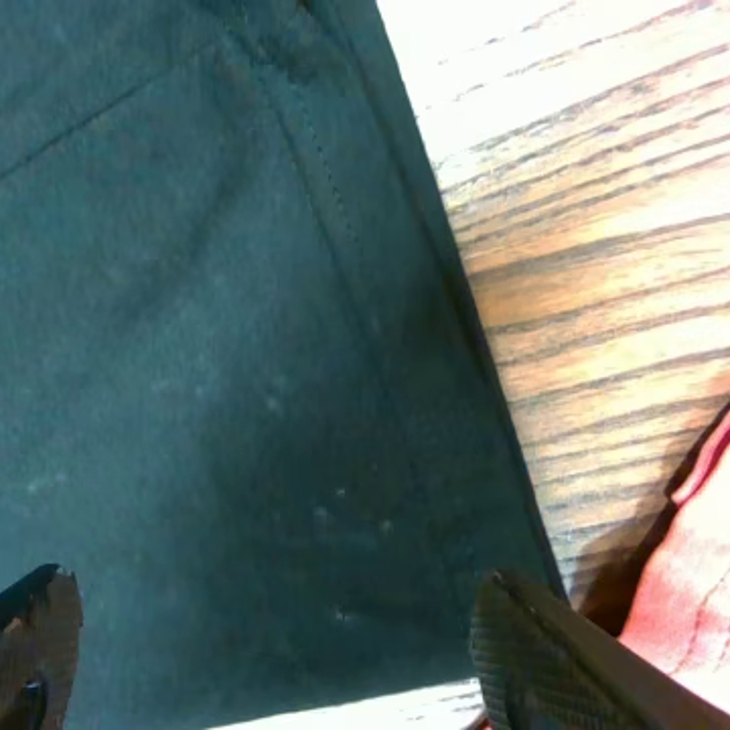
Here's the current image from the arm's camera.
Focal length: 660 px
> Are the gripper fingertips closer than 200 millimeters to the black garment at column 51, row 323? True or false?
true
